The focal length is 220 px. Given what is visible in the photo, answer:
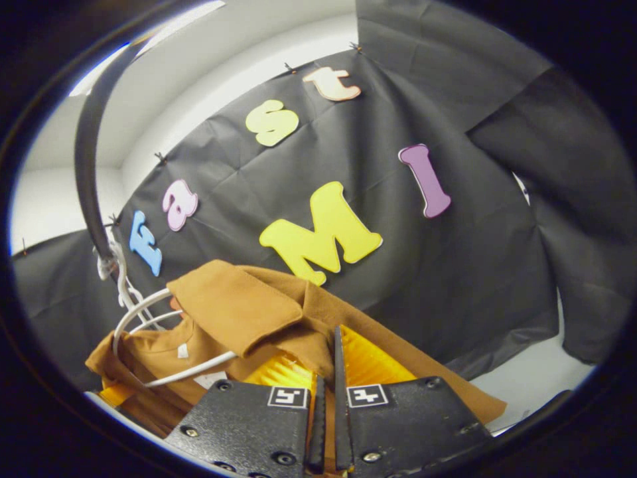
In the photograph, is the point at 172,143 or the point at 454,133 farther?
the point at 172,143

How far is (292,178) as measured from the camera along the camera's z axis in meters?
0.737

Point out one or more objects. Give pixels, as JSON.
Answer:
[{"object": "hanger", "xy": [138, 307]}, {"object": "jacket", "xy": [239, 309]}, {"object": "rail", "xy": [89, 153]}]

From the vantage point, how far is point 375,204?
708 mm

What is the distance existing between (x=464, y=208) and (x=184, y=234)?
1.126 meters

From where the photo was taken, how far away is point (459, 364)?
0.702 meters

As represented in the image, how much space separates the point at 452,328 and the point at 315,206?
0.812 meters

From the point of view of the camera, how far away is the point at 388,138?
69.6 cm

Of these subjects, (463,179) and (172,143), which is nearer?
(463,179)

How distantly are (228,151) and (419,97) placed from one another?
0.866m

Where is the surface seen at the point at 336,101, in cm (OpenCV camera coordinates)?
(7.2, -67.5, 73.6)

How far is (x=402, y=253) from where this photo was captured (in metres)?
0.692

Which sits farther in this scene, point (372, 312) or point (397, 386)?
point (372, 312)

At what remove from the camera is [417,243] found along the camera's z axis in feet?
2.271

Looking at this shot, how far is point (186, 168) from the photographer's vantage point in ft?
2.523

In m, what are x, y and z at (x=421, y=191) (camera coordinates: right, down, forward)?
(0.371, -0.197, 0.689)

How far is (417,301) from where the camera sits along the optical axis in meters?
0.707

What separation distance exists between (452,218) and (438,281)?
0.277m
